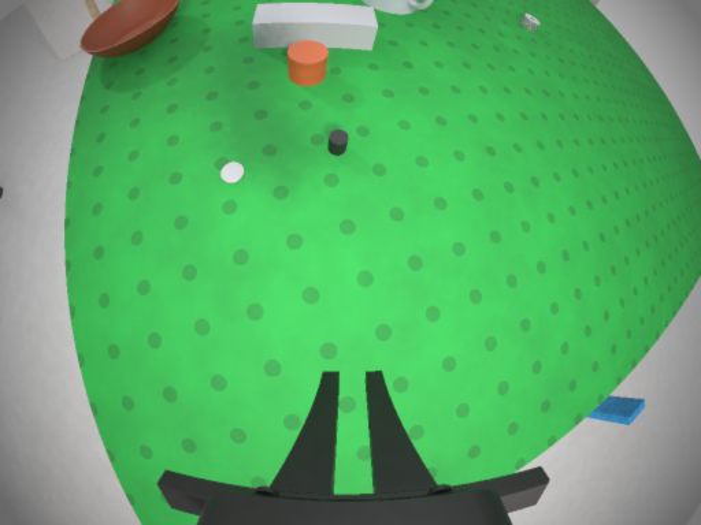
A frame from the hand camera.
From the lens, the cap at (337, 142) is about 10 in away.
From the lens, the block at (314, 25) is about 10 in away.
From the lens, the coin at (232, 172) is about 10 in away.
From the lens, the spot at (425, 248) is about 10 in away.
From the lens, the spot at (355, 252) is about 10 in away.
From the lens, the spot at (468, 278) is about 10 in away.
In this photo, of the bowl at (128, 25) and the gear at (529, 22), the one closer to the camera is the bowl.
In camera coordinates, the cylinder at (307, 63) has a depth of 10 in.
